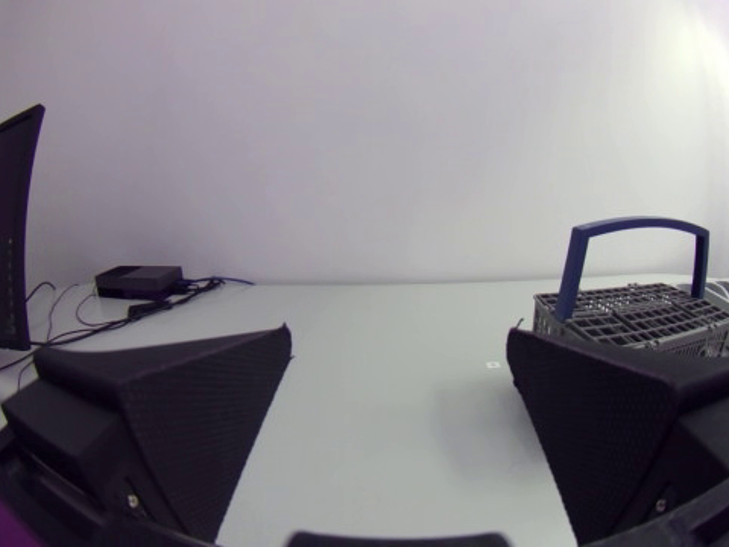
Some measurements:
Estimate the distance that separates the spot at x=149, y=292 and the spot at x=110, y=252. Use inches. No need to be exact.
13 inches

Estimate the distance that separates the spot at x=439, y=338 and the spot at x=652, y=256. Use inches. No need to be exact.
30 inches

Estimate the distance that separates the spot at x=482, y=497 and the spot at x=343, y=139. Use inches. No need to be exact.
28 inches

